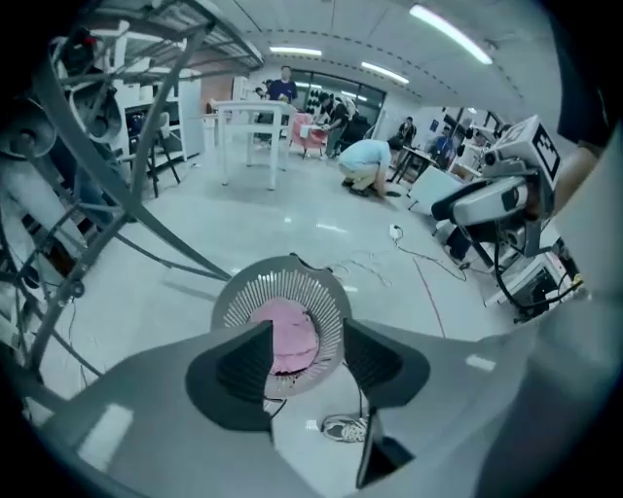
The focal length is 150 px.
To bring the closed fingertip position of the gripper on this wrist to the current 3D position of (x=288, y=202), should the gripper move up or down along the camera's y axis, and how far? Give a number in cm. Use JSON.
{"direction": "up", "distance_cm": 45.7}

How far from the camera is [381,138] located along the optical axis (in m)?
4.038

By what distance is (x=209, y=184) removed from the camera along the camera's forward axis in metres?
1.275

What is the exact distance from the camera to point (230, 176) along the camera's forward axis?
4.801 ft

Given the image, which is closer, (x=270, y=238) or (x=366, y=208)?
(x=270, y=238)

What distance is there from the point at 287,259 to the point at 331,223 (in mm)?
780

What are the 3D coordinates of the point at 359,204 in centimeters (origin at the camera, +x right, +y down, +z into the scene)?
(52.3, -47.7, 150.7)

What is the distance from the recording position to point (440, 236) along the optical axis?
146.0cm

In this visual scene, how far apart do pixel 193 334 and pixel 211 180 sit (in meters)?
1.542

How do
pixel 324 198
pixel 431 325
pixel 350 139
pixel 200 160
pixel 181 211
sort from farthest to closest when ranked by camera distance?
pixel 350 139
pixel 200 160
pixel 324 198
pixel 181 211
pixel 431 325

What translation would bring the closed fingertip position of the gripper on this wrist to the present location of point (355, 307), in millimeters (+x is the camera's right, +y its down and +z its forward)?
(212, 239, 571)

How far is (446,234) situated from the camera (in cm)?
155.9

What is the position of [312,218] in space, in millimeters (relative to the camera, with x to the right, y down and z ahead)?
(14, -241, 1142)

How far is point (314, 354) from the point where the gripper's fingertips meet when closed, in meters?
0.447

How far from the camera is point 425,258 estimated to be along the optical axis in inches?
42.78

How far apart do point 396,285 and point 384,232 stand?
1.808ft

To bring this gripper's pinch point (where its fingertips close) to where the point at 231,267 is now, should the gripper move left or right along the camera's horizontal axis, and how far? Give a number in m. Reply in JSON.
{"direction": "left", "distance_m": 0.417}

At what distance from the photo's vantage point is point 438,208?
1271 mm

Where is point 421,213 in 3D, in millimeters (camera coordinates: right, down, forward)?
(1628, -521, 1834)

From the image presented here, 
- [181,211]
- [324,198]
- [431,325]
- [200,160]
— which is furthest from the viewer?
[200,160]

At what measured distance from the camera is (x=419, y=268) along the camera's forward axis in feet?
3.185

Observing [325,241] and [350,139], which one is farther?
[350,139]

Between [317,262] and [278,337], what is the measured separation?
470 mm

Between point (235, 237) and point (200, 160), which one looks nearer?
point (235, 237)

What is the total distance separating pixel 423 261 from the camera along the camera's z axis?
1048 millimetres

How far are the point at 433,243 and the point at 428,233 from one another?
185mm

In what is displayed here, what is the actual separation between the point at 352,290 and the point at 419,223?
1467 mm
